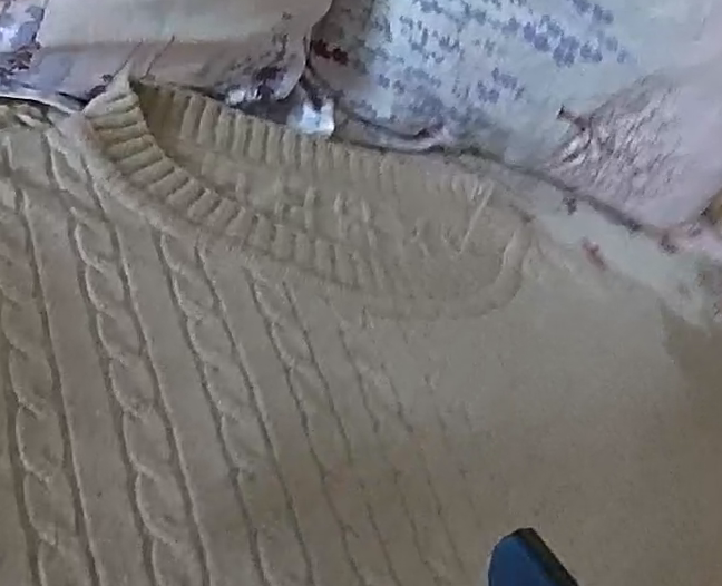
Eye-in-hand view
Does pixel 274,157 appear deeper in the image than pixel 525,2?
No.

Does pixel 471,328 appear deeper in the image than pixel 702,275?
No.

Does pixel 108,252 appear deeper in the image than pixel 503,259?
No.

